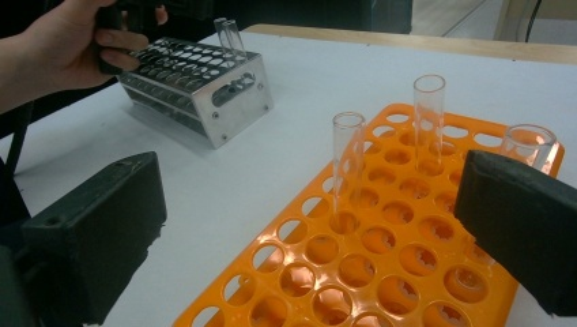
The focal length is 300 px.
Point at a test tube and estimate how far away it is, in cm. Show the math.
Pixel: (429, 83)
Edge pixels: (414, 125), (442, 125)
Apparent size = 442 - 414 = 28 px
True size: about 1.5 cm
Depth = focal length * true size / apparent size = 300 * 1.5 / 28 = 16.1 cm
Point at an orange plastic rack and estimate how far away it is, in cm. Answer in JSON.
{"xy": [402, 273], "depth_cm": 14.8}
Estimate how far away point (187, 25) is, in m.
0.796
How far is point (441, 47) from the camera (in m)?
0.471
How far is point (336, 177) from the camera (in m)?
0.156
